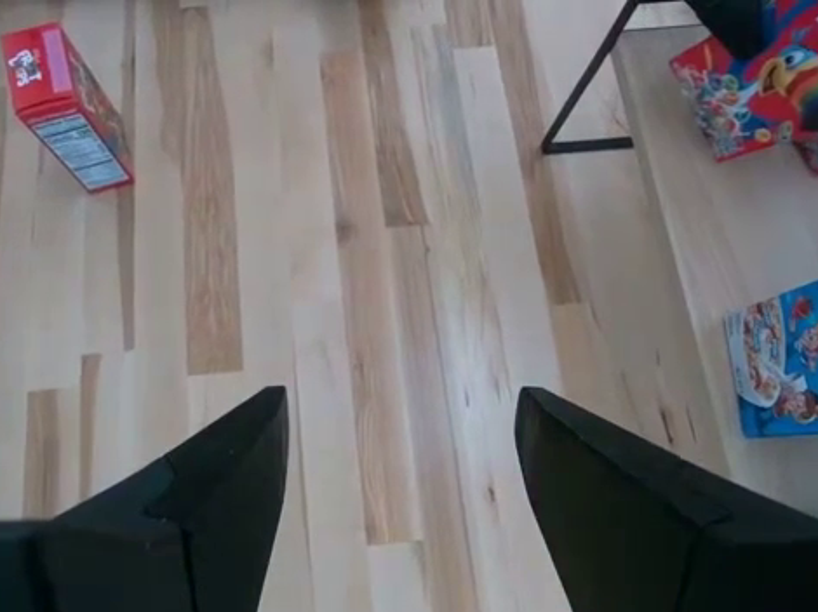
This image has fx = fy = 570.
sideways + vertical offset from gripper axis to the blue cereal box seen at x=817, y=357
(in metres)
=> 0.210 metres right, then 0.056 metres down
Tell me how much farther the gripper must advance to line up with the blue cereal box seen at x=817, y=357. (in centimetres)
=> 14.6 centimetres
